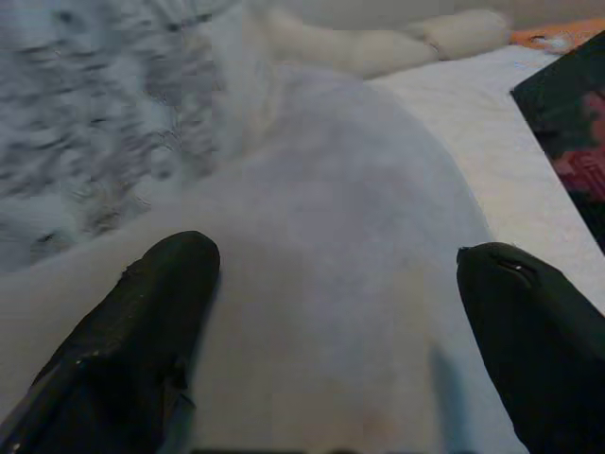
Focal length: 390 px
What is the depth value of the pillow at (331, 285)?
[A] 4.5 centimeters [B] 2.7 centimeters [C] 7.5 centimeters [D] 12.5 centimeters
[D]

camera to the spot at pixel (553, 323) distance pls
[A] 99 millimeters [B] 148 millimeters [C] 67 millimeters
[C]

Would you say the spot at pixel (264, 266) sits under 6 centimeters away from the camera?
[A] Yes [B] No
[B]

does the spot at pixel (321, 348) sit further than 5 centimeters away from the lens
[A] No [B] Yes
[B]

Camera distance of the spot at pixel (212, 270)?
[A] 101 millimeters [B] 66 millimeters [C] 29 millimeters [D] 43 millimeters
[A]

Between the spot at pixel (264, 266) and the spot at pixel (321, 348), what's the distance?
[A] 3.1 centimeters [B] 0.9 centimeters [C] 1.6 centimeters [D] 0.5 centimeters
[A]

